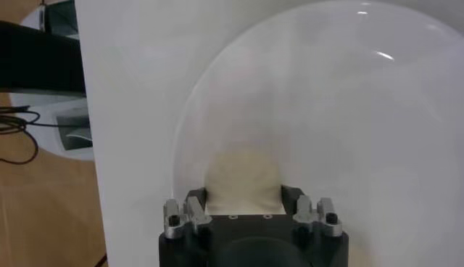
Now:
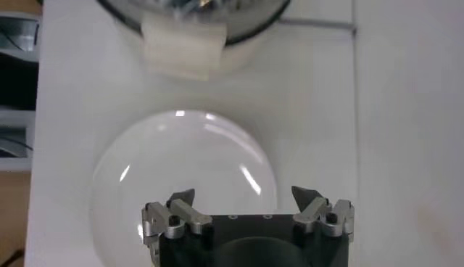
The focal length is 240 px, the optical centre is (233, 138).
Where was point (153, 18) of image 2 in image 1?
out of view
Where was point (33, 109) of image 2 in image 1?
hidden
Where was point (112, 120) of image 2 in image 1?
[188, 55]
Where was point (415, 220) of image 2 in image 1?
out of view
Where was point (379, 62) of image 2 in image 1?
out of view
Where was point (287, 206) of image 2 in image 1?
out of view
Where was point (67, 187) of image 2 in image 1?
[142, 169]
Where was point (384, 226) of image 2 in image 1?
out of view
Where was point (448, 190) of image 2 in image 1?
out of view
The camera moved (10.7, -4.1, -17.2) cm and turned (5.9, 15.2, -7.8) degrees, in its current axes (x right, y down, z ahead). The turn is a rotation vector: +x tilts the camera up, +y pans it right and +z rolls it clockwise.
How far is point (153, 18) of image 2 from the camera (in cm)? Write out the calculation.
Same point in image 1: out of view, so can't triangulate
Depth: about 22.9 cm
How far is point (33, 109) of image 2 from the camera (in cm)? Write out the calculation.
Same point in image 1: hidden, so can't triangulate
Depth: about 83.3 cm
